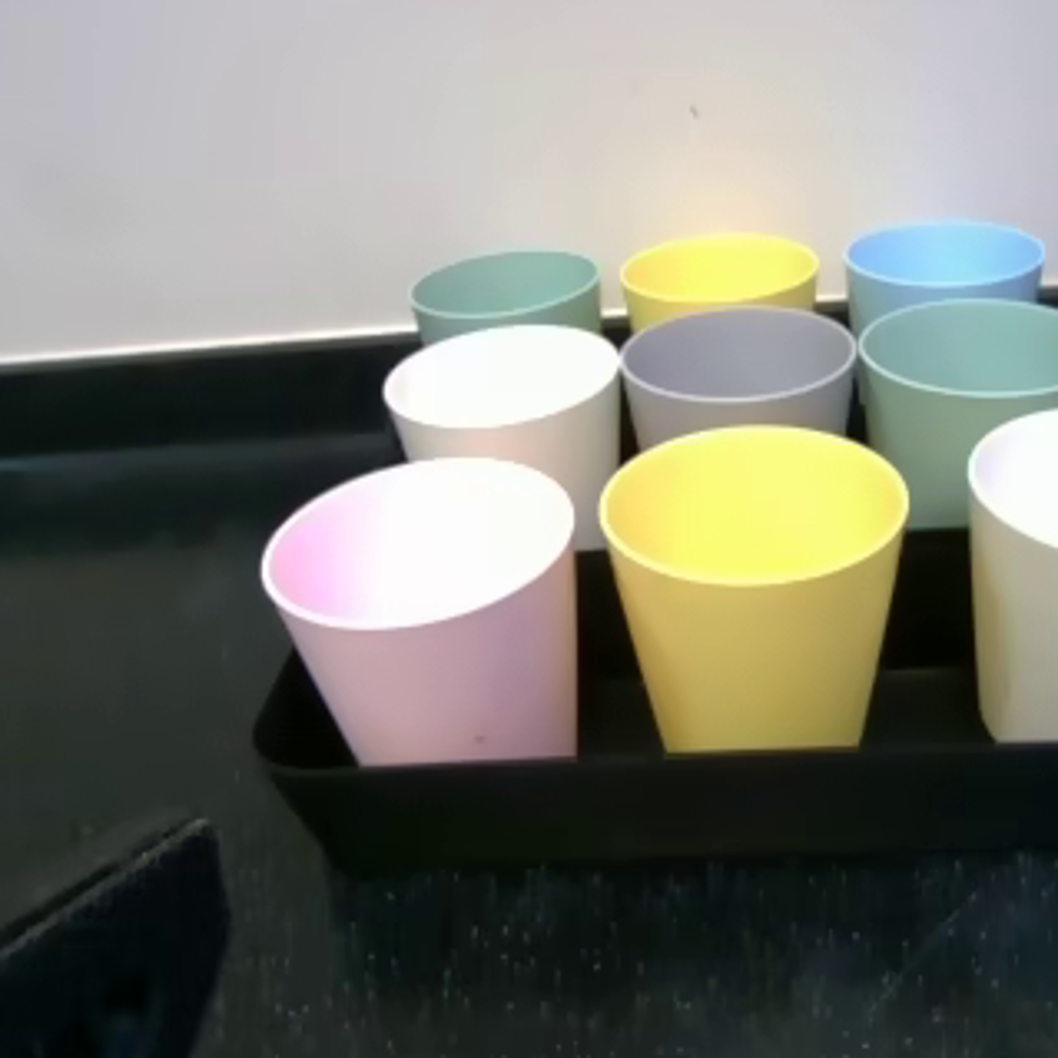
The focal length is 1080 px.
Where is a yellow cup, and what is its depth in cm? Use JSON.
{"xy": [754, 512], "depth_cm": 29.7}
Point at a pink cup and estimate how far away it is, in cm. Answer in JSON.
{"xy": [416, 568], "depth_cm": 28.5}
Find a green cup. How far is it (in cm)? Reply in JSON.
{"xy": [976, 363], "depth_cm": 35.6}
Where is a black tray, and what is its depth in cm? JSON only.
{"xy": [940, 791], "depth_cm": 26.1}
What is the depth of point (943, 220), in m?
0.455
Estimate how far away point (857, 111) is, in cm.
43.3
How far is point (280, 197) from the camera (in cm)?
45.9
